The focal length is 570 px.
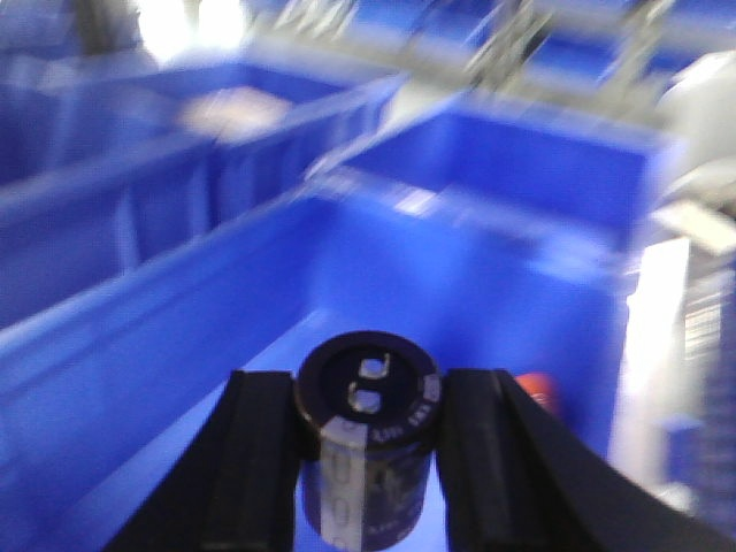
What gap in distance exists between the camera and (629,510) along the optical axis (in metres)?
0.069

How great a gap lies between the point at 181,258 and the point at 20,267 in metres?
0.158

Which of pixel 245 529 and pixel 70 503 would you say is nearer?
pixel 245 529

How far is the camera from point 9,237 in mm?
442

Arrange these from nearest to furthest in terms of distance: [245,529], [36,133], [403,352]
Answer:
[245,529] → [403,352] → [36,133]

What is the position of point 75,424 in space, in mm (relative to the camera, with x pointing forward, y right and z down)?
(367, -187, 108)

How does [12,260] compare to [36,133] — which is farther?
[36,133]

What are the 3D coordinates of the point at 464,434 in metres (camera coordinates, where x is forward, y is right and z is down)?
(0.091, 0.016, 0.028)

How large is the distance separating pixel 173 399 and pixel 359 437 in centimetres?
39.0

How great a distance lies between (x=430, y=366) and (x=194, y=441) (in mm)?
44

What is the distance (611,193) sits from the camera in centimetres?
82.8

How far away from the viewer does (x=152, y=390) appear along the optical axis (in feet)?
1.376

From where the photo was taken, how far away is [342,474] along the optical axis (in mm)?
101

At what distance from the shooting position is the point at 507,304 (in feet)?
1.637

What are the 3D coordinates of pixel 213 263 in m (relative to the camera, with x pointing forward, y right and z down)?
(0.429, -0.116, 0.005)

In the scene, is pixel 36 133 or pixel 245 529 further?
pixel 36 133

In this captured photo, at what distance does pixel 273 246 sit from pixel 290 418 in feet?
1.329

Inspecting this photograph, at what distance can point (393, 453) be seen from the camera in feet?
0.318

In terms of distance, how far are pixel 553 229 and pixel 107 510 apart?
0.705 m

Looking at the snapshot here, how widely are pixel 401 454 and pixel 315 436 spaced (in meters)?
0.015

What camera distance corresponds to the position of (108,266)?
0.538 metres

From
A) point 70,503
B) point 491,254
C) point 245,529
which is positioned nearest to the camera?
point 245,529

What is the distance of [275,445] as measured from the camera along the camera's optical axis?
0.283 ft
